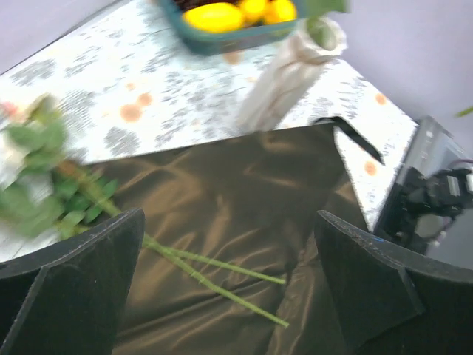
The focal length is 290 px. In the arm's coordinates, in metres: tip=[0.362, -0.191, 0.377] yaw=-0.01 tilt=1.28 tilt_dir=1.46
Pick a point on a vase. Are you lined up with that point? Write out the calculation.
Vase: pixel (298, 64)
Going straight down, the gripper lands at: (162, 270)
Error right in the image ≈ 0.144 m
Error up in the image ≈ 0.268 m
Image right, in the arm's axes = (cos(yaw), sin(yaw)) = (cos(-0.01), sin(-0.01)) = (1.000, -0.010)
Image up, in the arm's axes = (-sin(yaw), cos(yaw)) = (0.010, 1.000)
Move = error right * image right + error up * image up = 0.144 * (1.000, -0.010) + 0.268 * (0.010, 1.000) = (0.147, 0.267) m
New position = tip + move = (0.362, -0.191) + (0.147, 0.267) = (0.509, 0.076) m
Length of the move = sqrt(0.147^2 + 0.267^2) = 0.305 m
Lined up (within 0.02 m)? 0.305 >= 0.02, so no
